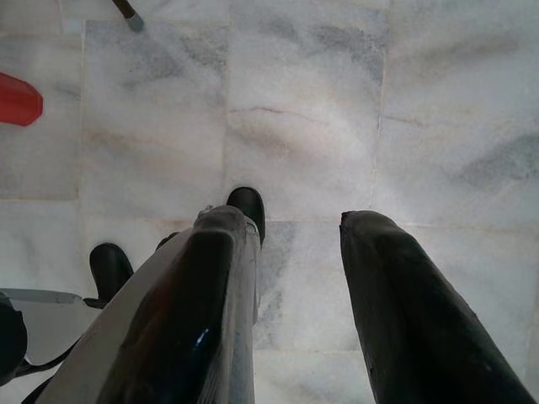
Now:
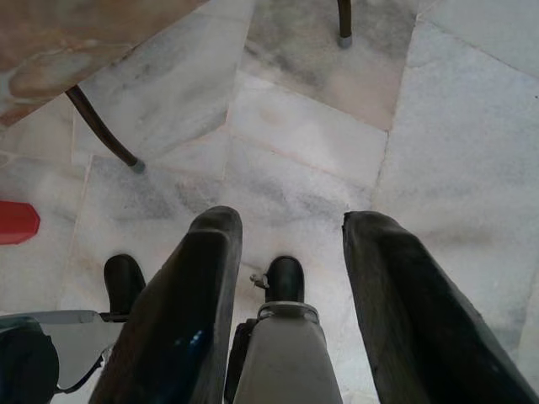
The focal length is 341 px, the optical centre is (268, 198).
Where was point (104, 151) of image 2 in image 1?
[97, 13]
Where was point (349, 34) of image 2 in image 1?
out of view
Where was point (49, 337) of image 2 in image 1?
moved
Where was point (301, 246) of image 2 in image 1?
[322, 82]
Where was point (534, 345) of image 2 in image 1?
out of view
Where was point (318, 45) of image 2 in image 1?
out of view
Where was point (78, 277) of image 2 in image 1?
[94, 152]
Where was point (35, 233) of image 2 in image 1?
[40, 113]
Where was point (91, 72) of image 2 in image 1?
out of view
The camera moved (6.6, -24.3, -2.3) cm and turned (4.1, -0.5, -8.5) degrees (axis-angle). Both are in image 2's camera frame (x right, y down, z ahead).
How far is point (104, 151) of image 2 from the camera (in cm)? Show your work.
Same point in image 1: (97, 13)
Lens distortion: small
Without the rotation = (97, 13) rotated by (-4.1, 0.5, 8.5) degrees = (133, 22)
Shift in y = 22 - 151 = -129 px
Pixels from centre = 22 - 198 = -176 px
Depth = (focal length * move down - pixels from centre * move ahead) / shift = (341 * (-24.3) - (-176) * (-2.3)) / (-129) = (-8286.3 - 404.8) / (-129) = -8691.1 / (-129) = 67.4 cm
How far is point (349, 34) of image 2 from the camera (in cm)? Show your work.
Same point in image 1: out of view, so can't triangulate
Depth by eye ≈ 63.4 cm
